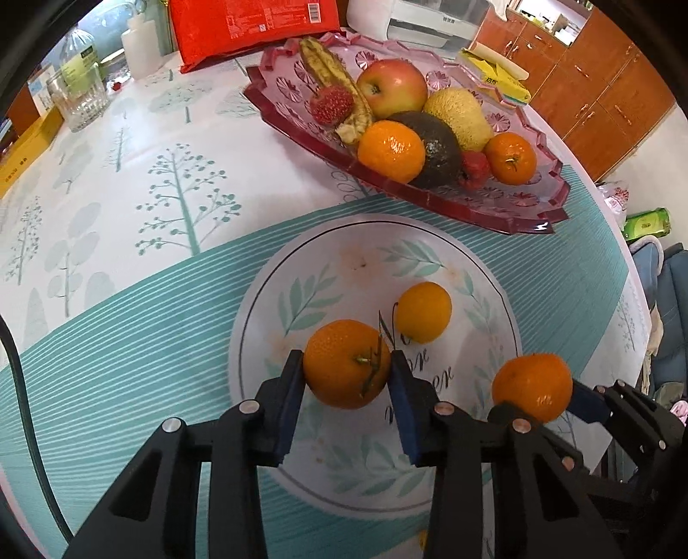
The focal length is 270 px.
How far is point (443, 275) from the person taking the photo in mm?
176

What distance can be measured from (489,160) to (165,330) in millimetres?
258

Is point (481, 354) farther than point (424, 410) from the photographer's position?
Yes

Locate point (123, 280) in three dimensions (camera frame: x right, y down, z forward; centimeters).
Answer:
(-15.1, -0.8, 13.6)

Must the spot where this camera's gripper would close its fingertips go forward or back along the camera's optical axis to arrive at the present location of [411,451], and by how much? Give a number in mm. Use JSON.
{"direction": "back", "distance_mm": 62}

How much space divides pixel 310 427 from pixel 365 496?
5.6cm

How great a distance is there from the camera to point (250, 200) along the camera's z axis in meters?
0.171

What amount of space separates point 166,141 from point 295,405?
0.255 metres

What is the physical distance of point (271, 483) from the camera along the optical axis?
0.381ft

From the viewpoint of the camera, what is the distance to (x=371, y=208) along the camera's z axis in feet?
0.605

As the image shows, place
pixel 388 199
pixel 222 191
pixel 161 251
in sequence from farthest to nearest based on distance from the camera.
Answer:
pixel 388 199
pixel 222 191
pixel 161 251

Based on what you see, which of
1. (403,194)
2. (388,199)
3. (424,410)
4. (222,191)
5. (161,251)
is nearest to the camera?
(424,410)

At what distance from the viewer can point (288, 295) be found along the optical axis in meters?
0.154

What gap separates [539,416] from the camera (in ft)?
0.289

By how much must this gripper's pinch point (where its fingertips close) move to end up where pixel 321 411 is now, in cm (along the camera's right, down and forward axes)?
(-1.1, 3.1, 0.5)

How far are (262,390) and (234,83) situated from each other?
0.330 metres

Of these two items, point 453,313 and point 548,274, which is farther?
point 548,274

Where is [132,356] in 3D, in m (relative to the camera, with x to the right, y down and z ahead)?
(-0.131, 0.040, 0.124)

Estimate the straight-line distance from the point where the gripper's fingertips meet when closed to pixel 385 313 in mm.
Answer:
46

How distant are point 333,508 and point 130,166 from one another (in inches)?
12.33

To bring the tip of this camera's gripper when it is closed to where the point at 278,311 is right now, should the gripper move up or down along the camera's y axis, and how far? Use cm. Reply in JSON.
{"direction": "up", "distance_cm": 2.3}

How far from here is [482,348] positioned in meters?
0.164

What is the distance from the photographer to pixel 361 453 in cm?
13.0

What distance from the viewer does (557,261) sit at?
0.210 metres

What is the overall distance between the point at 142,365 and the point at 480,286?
238mm

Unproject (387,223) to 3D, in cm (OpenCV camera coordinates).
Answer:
(3.2, -4.8, 18.2)

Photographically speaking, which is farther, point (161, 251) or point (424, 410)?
point (161, 251)
